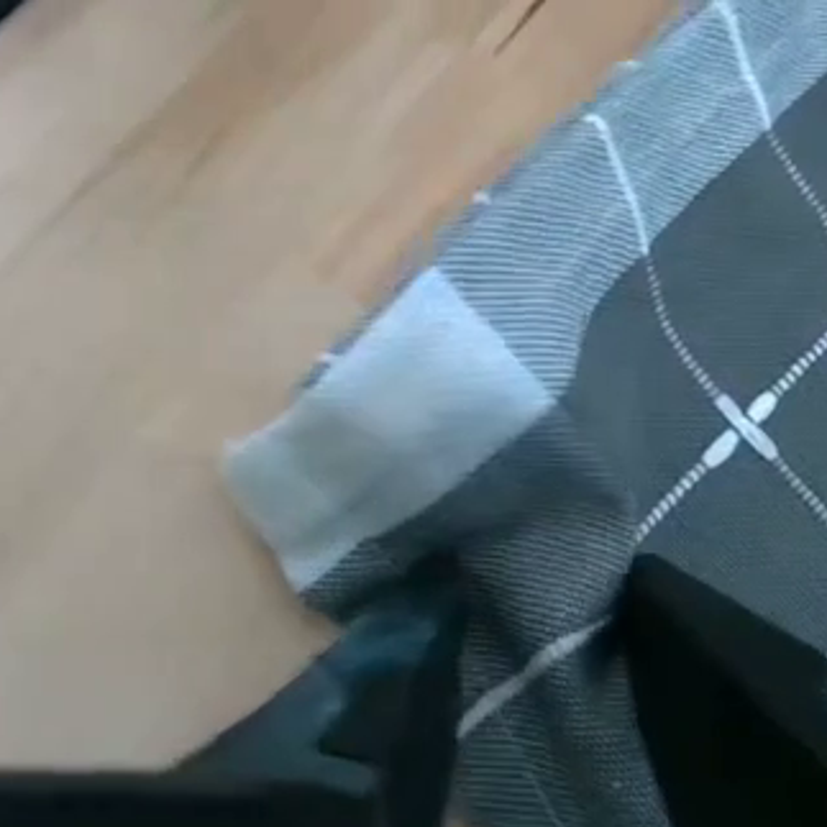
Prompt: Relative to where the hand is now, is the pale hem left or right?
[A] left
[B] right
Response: [A]

